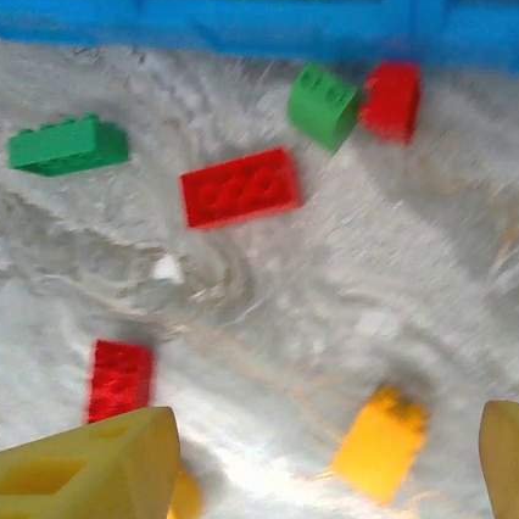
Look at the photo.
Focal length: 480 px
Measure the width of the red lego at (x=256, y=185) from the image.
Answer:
around 3 centimetres
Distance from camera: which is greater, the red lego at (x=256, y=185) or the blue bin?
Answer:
the red lego
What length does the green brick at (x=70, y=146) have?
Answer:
around 7 centimetres
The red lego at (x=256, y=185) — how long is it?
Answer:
around 6 centimetres
